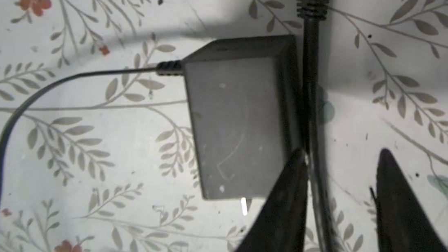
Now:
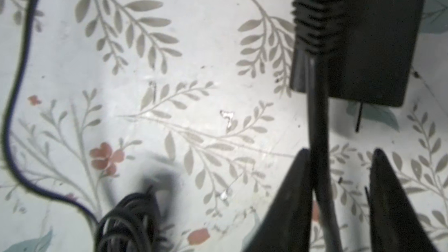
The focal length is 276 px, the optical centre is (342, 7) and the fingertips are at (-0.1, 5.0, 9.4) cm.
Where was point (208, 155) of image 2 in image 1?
[148, 243]
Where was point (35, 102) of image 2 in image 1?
[7, 214]
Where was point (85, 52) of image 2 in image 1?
[40, 171]
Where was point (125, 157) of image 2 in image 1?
[83, 250]
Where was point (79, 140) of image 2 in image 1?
[45, 240]
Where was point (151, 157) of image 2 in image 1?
[103, 248]
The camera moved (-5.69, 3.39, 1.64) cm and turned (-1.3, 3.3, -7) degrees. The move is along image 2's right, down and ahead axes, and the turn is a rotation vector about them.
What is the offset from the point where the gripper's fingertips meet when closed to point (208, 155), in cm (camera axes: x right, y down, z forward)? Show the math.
Match in image 1: (148, 243)
Lens distortion: small
Corrected for the turn = (148, 243) rotated by (1.3, -3.3, 7) degrees = (99, 216)
Parallax in x = 99 - 208 = -109 px
Pixels from centre = 99 - 342 = -243 px
Depth = (focal length · move right - pixels from centre · move ahead) / parallax = (276 · (-5.69) - (-243) · 1.64) / (-109) = (-1570.44 - (-398.52)) / (-109) = -1171.92 / (-109) = 10.8 cm
Right of the camera ≈ -5.2 cm
Down from the camera ≈ 5.5 cm
Offset = (right, down, depth) - fingertips = (-5.2, 5.5, 10.8) - (-0.1, 5.0, 9.4) = (-5.1, 0.5, 1.4) cm
Between the fingers? no
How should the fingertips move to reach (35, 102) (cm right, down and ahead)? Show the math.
Match in image 1: (7, 214)
Lens distortion: small
Corrected for the turn = (7, 214) rotated by (1.3, -3.3, 7) degrees = (-54, 174)
Parallax in x = -54 - 35 = -89 px
Pixels from centre = -54 - 342 = -396 px
Depth = (focal length · move right - pixels from centre · move ahead) / parallax = (276 · (-5.69) - (-396) · 1.64) / (-89) = (-1570.44 - (-649.44)) / (-89) = -921 / (-89) = 10.3 cm
Right of the camera ≈ -11.5 cm
Down from the camera ≈ 3.4 cm
Offset = (right, down, depth) - fingertips = (-11.5, 3.4, 10.3) - (-0.1, 5.0, 9.4) = (-11.4, -1.6, 0.9) cm
Between the fingers? no
